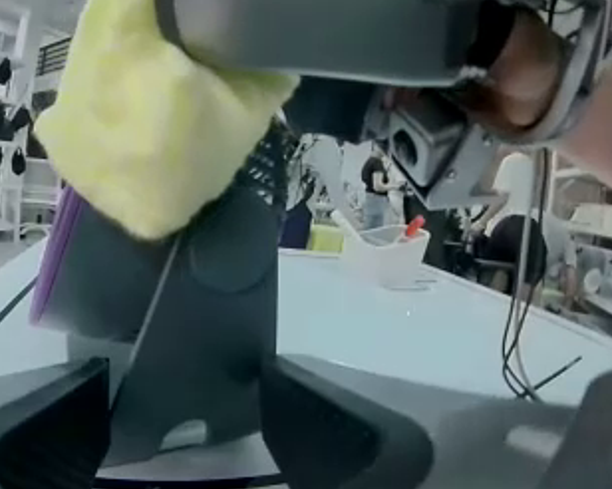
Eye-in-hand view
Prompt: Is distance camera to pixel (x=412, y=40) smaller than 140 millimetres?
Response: Yes.

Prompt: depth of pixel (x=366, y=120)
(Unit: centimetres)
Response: 15.7

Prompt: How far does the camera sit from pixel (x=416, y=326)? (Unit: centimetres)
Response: 36.4

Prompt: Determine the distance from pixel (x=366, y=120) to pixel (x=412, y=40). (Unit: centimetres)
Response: 8.1

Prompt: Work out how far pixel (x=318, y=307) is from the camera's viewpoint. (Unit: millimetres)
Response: 367

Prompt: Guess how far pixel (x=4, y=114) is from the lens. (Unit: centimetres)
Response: 155.3

